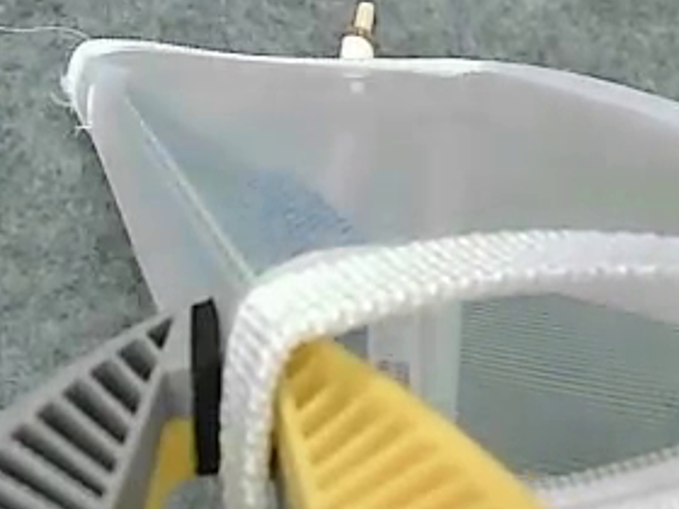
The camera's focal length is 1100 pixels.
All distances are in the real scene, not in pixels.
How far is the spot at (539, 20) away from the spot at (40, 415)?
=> 256 mm
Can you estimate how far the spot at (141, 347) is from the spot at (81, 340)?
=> 152 mm
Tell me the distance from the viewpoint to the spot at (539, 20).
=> 334 mm
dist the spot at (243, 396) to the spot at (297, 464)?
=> 14 mm
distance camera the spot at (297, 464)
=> 114 mm
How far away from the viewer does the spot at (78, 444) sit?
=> 109 mm
